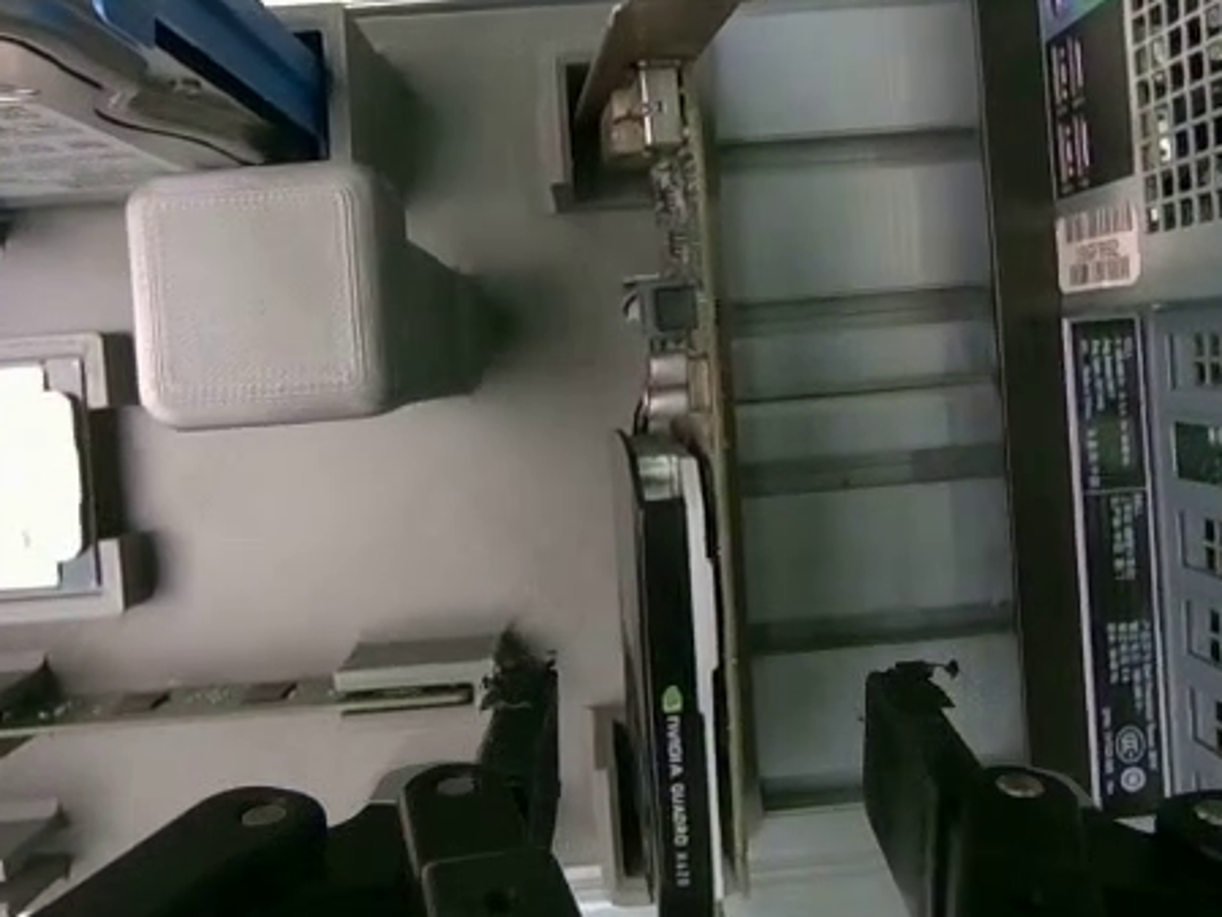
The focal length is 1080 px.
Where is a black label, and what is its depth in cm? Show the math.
Position in the image: (1106, 355)
Endpoints: (1083, 569), (1151, 566)
Span in the image = √((1151 − 1083)² + (569 − 566)²) = 68 px
Actual span ≈ 1.6 cm
Distance from the camera = focal length × actual span / span in the image = 1080 × 1.6 / 68 = 25.4 cm
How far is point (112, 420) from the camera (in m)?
0.25
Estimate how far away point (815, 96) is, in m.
0.27
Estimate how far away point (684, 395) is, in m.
0.19
